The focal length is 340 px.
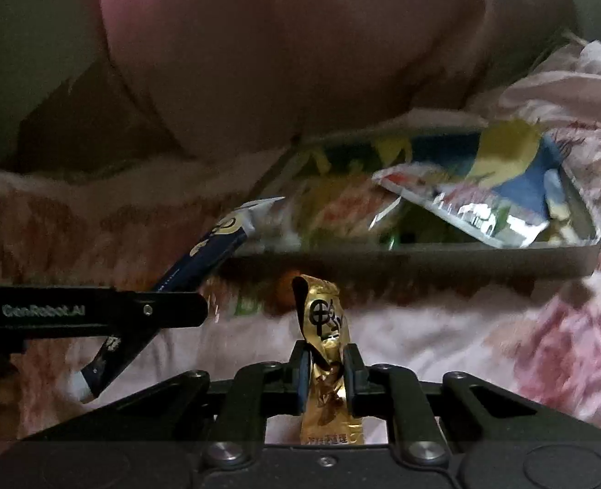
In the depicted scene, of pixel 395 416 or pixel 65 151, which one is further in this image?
pixel 65 151

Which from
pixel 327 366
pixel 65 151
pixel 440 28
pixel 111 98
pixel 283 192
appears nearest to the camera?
pixel 327 366

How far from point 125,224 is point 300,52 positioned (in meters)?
0.478

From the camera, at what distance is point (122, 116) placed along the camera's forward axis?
858 millimetres

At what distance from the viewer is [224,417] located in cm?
6.6

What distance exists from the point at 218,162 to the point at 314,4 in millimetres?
371

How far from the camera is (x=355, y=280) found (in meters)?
0.282

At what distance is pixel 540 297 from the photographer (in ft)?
0.666

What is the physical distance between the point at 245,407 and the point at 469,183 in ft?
0.976

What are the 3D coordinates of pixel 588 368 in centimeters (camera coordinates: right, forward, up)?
(16.9, 13.9, -7.0)

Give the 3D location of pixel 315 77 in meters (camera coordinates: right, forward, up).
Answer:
(0.026, 0.669, 0.354)

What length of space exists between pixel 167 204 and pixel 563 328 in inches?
21.54

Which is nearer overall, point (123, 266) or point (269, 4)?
point (123, 266)

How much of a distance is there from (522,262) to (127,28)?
33.31 inches

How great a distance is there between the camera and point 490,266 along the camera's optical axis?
228 millimetres

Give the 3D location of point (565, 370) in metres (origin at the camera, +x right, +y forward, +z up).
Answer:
(0.157, 0.149, -0.072)

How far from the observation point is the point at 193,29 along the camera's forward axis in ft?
2.078

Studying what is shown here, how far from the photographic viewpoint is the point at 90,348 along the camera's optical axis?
26.8 centimetres

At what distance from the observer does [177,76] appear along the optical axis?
0.671m

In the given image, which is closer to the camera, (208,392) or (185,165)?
(208,392)

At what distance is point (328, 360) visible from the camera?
124 millimetres

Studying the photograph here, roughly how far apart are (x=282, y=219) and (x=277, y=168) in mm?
185

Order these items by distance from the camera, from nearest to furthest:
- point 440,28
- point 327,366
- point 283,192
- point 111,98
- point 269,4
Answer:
point 327,366 < point 283,192 < point 440,28 < point 269,4 < point 111,98
